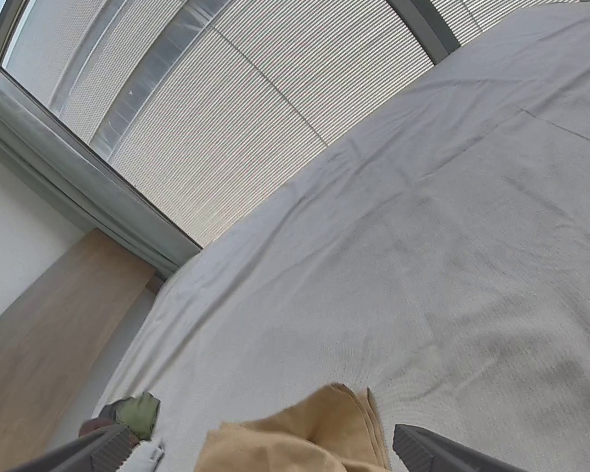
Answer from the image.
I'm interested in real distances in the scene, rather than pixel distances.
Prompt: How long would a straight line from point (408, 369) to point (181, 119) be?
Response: 126.3 cm.

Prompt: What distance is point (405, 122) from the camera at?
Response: 66.0 cm.

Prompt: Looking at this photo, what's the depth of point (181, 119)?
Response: 115.0 cm.

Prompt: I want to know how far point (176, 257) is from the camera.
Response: 131.4 cm.

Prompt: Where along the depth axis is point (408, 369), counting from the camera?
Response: 21.2 cm.

